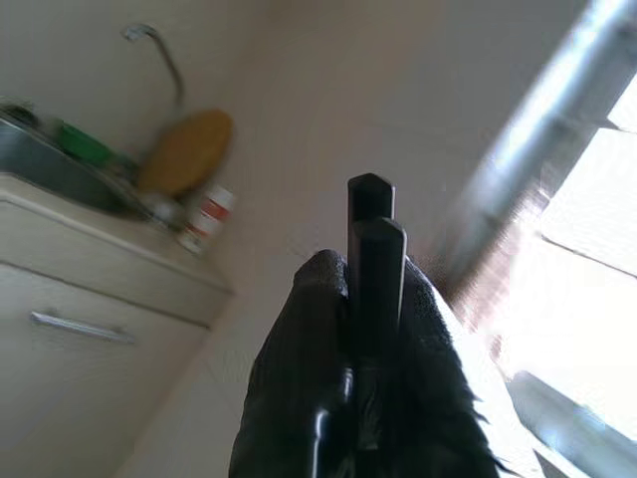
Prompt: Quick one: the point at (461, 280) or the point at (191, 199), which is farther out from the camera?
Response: point at (191, 199)

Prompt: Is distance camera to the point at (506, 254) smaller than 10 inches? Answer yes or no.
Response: No

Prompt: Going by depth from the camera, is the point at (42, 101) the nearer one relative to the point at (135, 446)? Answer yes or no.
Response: No

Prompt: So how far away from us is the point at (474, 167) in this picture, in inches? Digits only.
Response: 21.2

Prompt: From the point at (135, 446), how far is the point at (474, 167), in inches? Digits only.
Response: 29.5

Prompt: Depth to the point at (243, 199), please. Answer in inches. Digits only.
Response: 32.6

